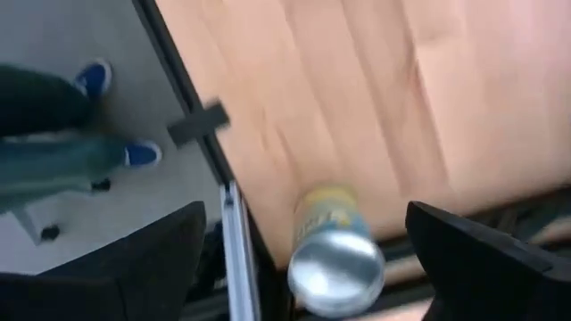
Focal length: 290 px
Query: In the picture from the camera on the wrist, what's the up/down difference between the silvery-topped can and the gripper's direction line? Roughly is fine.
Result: down 3 inches
